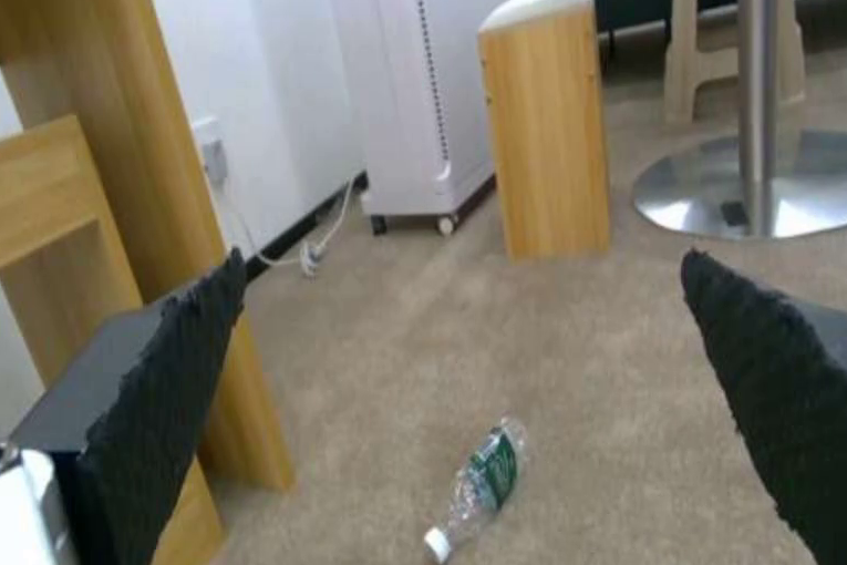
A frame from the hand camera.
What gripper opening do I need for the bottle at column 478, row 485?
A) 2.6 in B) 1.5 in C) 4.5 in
A
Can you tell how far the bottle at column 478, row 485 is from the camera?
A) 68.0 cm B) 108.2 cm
A
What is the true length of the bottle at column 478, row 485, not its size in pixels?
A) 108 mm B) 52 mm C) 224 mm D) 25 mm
C
